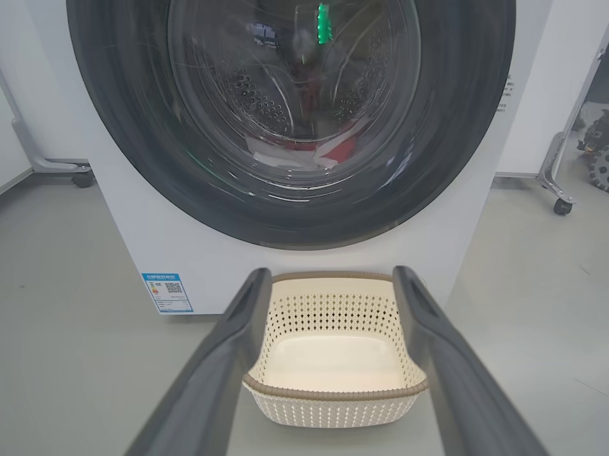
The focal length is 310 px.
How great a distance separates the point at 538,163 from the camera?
107.7 cm

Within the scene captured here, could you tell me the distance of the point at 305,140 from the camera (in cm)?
47.7

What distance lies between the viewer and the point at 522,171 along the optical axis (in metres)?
1.102

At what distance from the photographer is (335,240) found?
0.459 m

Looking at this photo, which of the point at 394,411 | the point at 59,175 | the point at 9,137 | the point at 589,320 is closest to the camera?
the point at 394,411

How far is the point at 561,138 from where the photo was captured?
100.7 cm

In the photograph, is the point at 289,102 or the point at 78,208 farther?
the point at 78,208

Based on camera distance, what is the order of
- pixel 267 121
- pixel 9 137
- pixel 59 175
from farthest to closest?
pixel 59 175, pixel 9 137, pixel 267 121

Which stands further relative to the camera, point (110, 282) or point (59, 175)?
point (59, 175)

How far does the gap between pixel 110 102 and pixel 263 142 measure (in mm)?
193

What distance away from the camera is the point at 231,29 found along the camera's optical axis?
394mm

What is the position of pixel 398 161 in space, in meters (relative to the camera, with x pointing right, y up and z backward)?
(0.126, 0.089, -0.412)

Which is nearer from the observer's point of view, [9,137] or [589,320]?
[589,320]

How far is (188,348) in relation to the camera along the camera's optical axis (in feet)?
1.967

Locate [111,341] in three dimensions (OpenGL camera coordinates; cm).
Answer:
(-37.7, -22.3, -61.6)

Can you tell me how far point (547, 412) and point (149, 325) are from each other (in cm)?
76.0

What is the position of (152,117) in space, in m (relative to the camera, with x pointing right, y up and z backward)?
(-0.187, 0.137, -0.402)

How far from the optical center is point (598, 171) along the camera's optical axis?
3.841 ft

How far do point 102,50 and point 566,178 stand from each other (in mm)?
1626

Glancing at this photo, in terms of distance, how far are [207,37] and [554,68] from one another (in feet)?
3.400

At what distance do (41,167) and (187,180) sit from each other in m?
1.011

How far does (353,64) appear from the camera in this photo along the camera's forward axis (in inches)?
16.29

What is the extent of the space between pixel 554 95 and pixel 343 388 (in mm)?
1097
